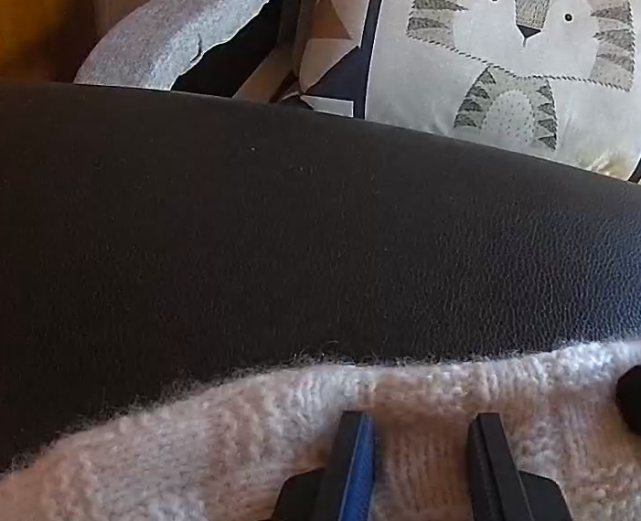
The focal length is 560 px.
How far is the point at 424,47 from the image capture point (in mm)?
550

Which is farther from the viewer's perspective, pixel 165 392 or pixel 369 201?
pixel 369 201

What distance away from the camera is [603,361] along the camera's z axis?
0.413ft

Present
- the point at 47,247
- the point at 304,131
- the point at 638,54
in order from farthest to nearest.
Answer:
1. the point at 638,54
2. the point at 304,131
3. the point at 47,247

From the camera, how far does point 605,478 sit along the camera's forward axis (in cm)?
10.4

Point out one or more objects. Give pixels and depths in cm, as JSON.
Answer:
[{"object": "white knitted sweater", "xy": [135, 518], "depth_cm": 10.5}]

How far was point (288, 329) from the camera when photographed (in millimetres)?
162

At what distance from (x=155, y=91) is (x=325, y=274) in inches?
5.94

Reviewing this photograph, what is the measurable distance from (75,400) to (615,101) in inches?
22.82

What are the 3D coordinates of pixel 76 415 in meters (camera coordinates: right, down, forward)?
(-0.068, 0.041, 0.140)

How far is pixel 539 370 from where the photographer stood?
4.95 inches

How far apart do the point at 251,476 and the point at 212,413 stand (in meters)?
0.017

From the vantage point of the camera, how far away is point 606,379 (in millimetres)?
121

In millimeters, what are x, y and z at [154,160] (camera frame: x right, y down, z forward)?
(-70, -41, 224)

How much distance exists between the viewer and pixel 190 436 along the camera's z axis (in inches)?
4.63

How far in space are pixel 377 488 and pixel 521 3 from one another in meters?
0.555

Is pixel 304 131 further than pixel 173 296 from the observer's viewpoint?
Yes

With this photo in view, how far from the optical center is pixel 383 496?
10.9 cm
